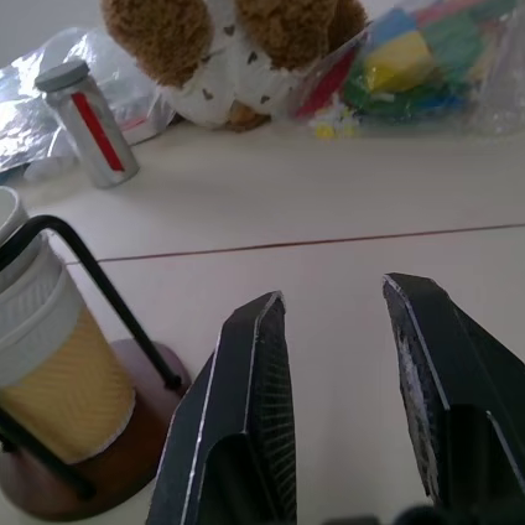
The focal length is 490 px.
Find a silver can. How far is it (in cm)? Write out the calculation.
Position in the image: (73, 95)
Edge pixels: (67, 135), (110, 112)
Size in pixels = √((110 - 67)² + (135 - 112)²) = 49 px
Actual size ≈ 4.6 cm
Distance = focal length · actual size / size in pixels = 490 · 4.6 / 49 = 46.0 cm
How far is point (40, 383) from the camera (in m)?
0.194
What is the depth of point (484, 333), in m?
0.071
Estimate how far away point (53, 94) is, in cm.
43.3
